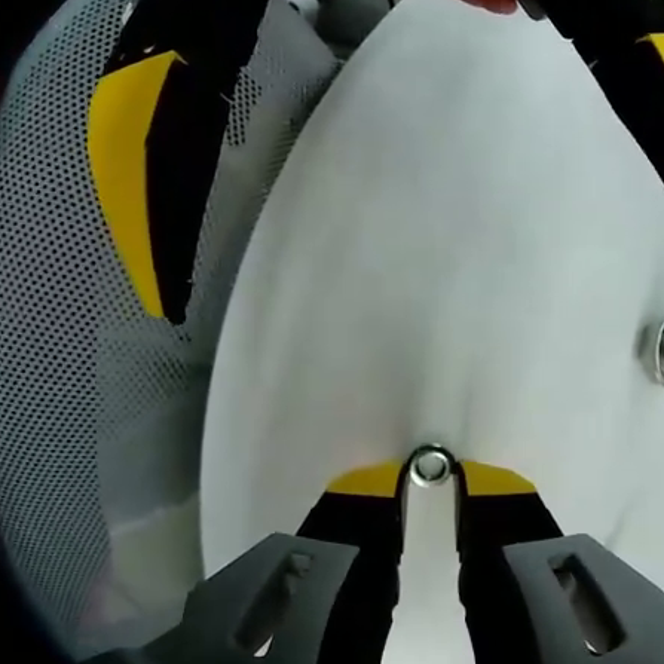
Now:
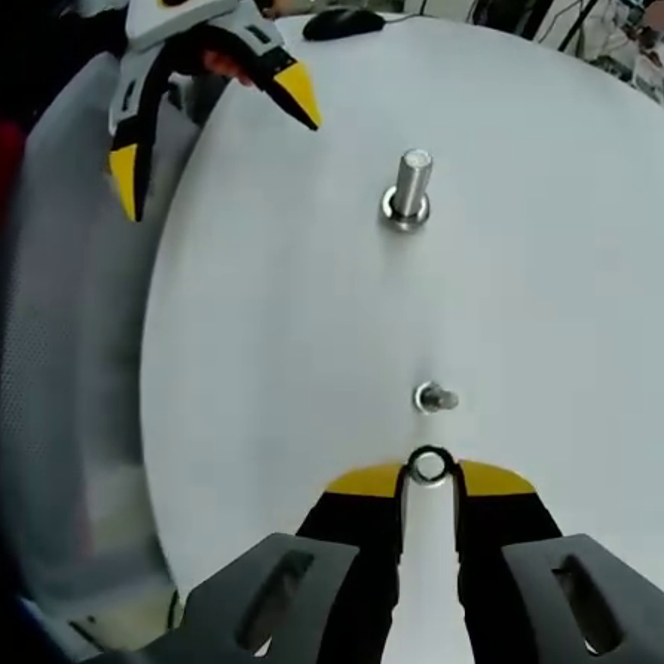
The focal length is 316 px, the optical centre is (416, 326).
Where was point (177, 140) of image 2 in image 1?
[299, 71]
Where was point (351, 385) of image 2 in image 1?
hidden
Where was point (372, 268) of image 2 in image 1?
[606, 425]
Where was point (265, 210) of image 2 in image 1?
[467, 268]
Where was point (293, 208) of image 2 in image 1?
[519, 284]
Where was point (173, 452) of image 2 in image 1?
hidden
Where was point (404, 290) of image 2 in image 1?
[627, 461]
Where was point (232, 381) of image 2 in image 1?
hidden
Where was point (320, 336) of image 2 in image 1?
hidden
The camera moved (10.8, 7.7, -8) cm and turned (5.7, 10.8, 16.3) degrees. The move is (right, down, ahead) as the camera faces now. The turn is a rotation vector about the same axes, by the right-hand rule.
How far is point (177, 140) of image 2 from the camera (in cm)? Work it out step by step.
In image 1: (299, 71)
Lens distortion: too large to triangulate
Depth by eye: about 20.1 cm
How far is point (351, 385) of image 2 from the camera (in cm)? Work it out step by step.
In image 1: hidden, so can't triangulate
Depth by eye: about 19.9 cm
